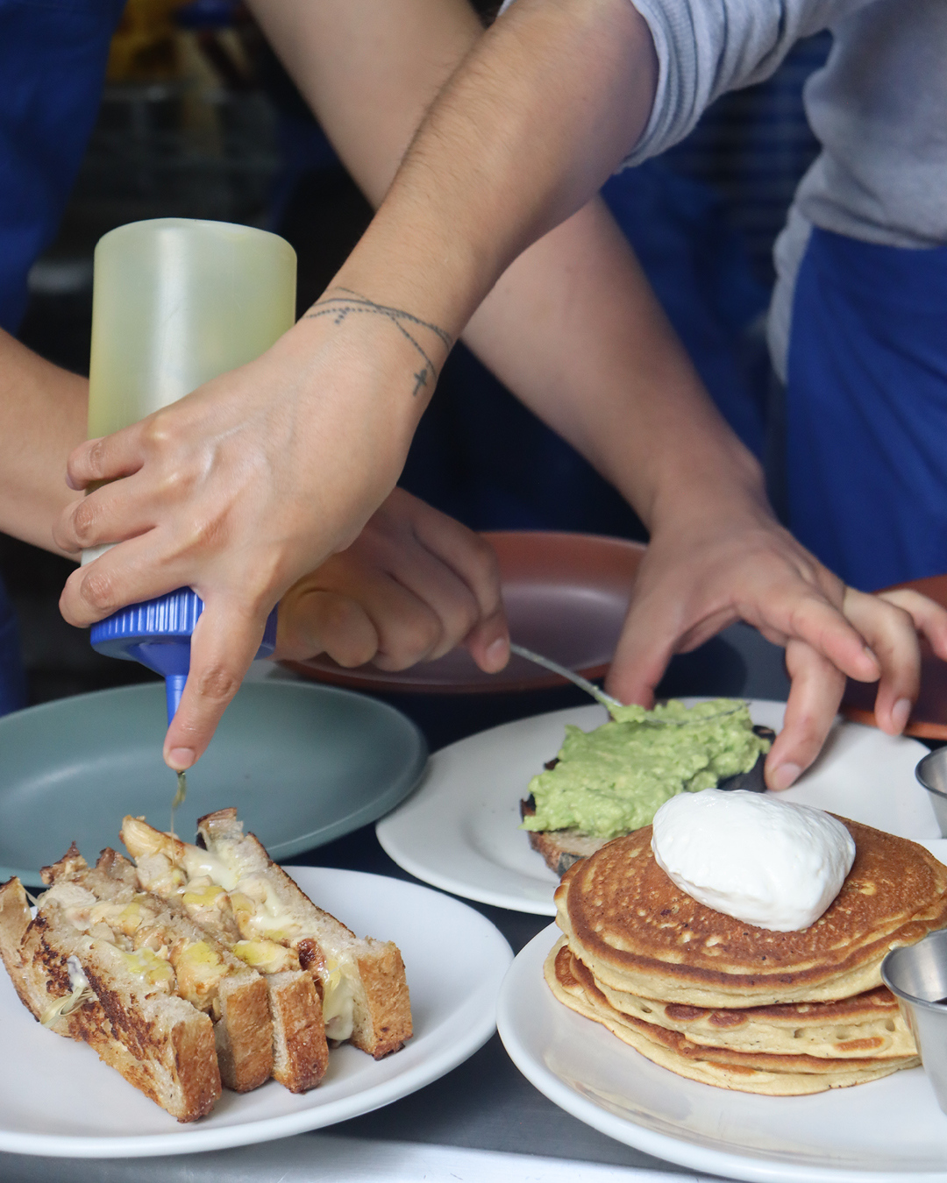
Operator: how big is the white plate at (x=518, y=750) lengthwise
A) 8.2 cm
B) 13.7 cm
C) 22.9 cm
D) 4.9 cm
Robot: C
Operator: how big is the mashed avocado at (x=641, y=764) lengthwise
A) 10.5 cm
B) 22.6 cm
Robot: A
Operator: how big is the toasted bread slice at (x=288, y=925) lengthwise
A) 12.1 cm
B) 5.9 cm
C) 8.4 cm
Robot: A
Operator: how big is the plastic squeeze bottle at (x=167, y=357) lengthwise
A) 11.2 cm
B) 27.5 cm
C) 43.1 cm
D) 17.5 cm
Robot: D
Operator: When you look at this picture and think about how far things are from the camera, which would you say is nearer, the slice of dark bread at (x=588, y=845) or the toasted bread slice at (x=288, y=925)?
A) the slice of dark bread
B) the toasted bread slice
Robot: B
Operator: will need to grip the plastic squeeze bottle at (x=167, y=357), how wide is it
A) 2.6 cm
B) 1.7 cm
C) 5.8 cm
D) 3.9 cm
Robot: C
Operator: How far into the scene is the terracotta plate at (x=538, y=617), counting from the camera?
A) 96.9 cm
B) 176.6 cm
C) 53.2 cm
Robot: A
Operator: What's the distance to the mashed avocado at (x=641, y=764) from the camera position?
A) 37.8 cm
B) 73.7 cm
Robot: B
